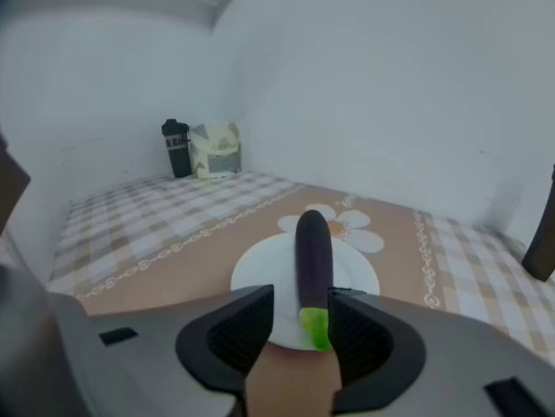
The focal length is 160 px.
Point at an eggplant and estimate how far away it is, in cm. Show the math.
Pixel: (315, 279)
Opposite edges: (296, 280), (332, 280)
Size in pixels = 332 - 296 = 36 px
Physical size ≈ 3.3 cm
Distance = focal length * physical size / size in pixels = 160 * 3.3 / 36 = 14.7 cm
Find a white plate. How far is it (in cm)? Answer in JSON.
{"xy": [267, 262], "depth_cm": 18.5}
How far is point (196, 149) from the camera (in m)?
0.50
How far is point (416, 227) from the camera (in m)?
0.29
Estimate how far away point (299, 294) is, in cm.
13.6
